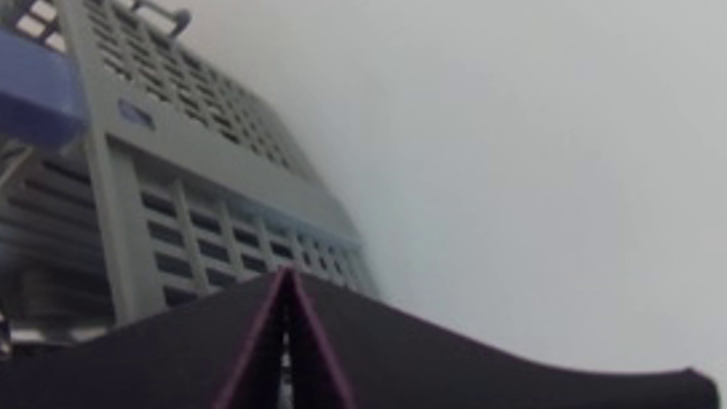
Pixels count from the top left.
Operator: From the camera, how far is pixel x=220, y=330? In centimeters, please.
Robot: 7.1 cm
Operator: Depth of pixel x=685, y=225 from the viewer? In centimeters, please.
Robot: 15.9 cm
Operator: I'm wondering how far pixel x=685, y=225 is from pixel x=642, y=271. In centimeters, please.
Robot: 1.8 cm
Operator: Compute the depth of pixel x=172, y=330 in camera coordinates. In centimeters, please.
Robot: 7.1 cm
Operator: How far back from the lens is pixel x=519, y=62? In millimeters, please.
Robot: 196 mm
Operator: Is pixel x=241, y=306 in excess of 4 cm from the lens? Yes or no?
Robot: yes
